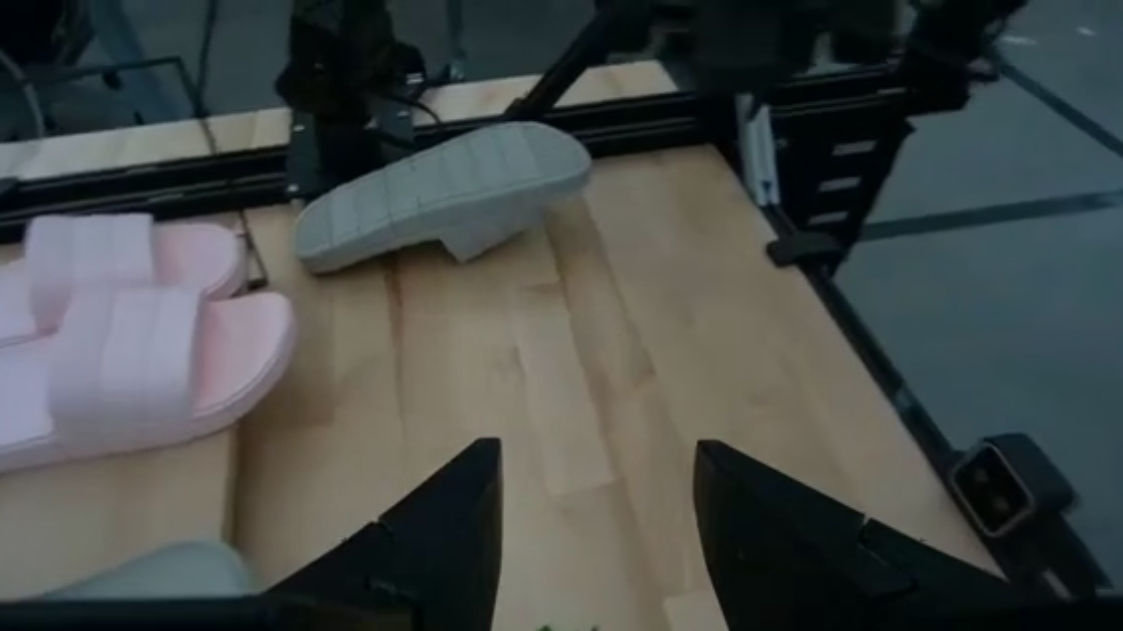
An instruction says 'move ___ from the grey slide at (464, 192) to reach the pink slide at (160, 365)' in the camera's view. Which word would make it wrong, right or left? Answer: Right
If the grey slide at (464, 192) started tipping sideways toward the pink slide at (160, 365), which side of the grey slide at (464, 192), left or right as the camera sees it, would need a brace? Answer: Left
